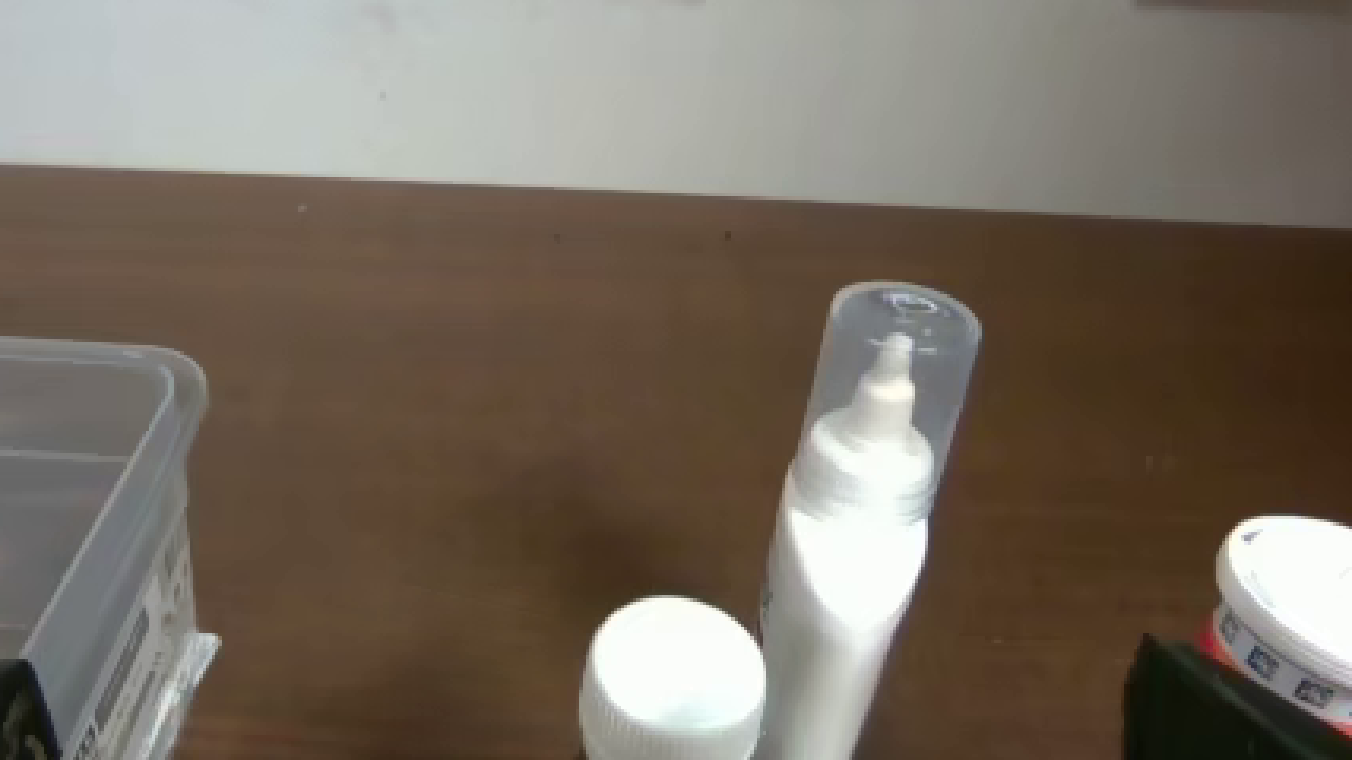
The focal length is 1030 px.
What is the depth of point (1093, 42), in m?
0.562
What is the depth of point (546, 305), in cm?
49.1
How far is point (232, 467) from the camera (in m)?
0.377
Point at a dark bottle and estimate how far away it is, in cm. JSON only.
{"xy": [676, 669], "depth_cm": 16.6}
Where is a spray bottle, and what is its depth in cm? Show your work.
Location: (903, 337)
Edges: (770, 552), (914, 589)
Size in pixels = √((914 − 770)² + (589 − 552)²) = 149 px
True size ≈ 3.0 cm
Depth = focal length × true size ÷ size in pixels = 1030 × 3.0 ÷ 149 = 20.7 cm
